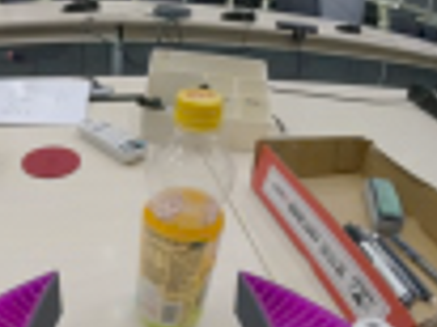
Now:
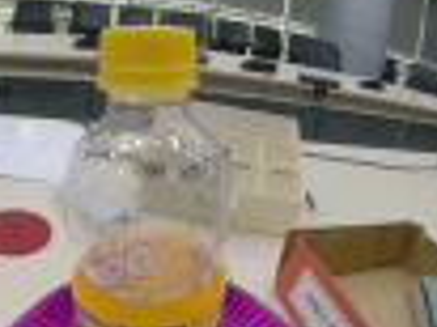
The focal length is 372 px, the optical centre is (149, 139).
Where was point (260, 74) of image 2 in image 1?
[240, 23]
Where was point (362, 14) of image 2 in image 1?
out of view
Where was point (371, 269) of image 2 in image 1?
[331, 175]
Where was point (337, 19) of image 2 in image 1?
out of view
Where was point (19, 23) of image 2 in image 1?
out of view
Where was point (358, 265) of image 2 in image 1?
[318, 170]
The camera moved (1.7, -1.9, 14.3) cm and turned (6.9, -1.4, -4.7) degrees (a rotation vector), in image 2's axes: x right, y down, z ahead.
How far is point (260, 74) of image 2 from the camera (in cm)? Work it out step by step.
Match in image 1: (240, 23)
Lens distortion: too large to triangulate
Depth by eye ≈ 188.3 cm
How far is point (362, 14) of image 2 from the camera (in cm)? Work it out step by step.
Match in image 1: out of view, so can't triangulate
Depth by eye ≈ 366.5 cm
